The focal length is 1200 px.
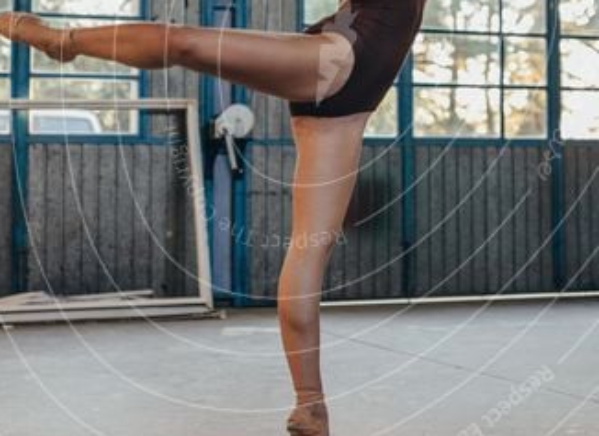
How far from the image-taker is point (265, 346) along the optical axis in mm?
5944

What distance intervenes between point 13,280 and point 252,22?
89.2 inches

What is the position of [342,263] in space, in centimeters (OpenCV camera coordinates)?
(30, 31, 840)

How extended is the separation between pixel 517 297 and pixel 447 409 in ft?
15.6

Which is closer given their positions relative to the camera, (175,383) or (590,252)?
(175,383)

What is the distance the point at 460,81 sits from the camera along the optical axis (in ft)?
28.6

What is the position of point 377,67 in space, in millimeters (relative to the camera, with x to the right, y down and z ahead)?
(196, -379, 2993)

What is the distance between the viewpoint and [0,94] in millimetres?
7691

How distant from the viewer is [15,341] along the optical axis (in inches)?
246

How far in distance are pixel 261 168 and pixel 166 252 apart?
2.80 ft

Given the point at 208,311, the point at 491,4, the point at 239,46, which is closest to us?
the point at 239,46

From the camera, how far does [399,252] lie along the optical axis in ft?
28.1

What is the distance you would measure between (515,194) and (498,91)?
0.78m

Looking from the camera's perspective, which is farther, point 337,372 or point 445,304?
point 445,304

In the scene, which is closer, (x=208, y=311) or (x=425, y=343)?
(x=425, y=343)

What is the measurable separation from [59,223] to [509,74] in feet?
11.4

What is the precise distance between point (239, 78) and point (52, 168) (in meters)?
5.11

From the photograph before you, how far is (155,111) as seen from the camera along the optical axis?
7.86m

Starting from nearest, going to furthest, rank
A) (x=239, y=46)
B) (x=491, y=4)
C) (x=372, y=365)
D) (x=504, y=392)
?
(x=239, y=46), (x=504, y=392), (x=372, y=365), (x=491, y=4)

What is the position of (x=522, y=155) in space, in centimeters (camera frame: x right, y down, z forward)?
(167, -47, 894)

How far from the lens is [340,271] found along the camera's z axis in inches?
331

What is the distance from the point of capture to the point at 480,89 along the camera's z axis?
879cm

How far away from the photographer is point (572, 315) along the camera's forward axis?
7.61 m
